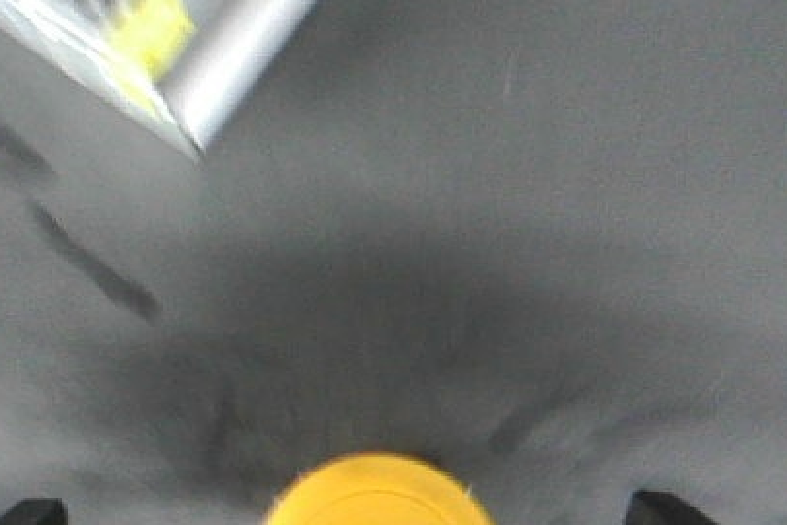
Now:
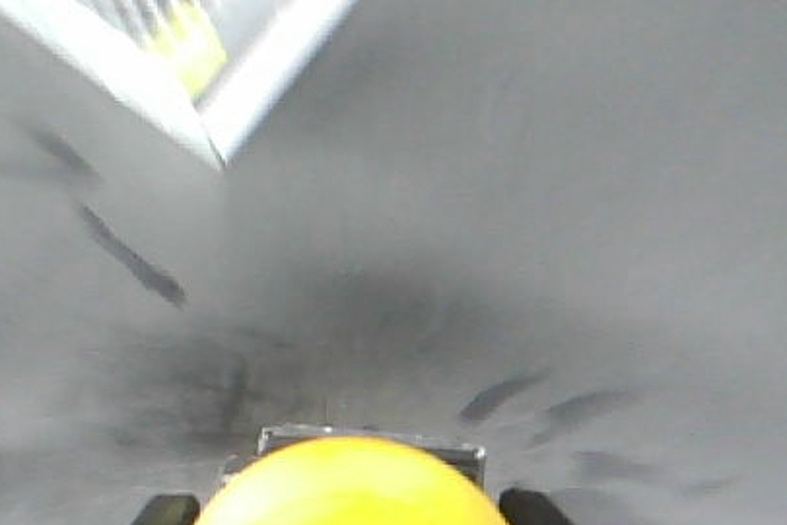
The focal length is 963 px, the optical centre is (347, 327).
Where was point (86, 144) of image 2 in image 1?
[38, 133]
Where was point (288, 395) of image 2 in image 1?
[284, 424]
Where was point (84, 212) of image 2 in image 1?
[38, 214]
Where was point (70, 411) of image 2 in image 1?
[28, 450]
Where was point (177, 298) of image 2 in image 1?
[150, 312]
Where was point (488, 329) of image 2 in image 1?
[518, 338]
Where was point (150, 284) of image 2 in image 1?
[118, 297]
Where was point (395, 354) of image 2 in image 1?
[409, 372]
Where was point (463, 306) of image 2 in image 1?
[487, 312]
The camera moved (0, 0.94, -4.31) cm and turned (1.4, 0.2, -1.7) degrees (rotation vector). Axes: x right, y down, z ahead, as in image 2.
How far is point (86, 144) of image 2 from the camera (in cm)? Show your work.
Match in image 1: (38, 133)
Lens distortion: small
Corrected for the turn = (38, 133) rotated by (-1.4, -0.2, 1.7) degrees = (41, 148)
Shift in x = 41 - 86 = -45 px
Pixels from centre = 41 - 347 = -306 px
Depth = (focal length · move right - pixels from centre · move ahead) / shift = (963 · 0 - (-306) · (-4.31)) / (-45) = (0 - 1318.86) / (-45) = -1318.86 / (-45) = 29.3 cm
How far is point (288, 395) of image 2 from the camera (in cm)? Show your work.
Match in image 1: (284, 424)
Lens distortion: small
Corrected for the turn = (284, 424) rotated by (-1.4, -0.2, 1.7) degrees = (277, 446)
Shift in y = 446 - 395 = 51 px
Pixels from centre = 446 - 327 = 119 px
Depth = (focal length · move down - pixels from centre · move ahead) / shift = (963 · 0.94 - 119 · (-4.31)) / 51 = (905.22 - (-512.89)) / 51 = 1418.11 / 51 = 27.8 cm
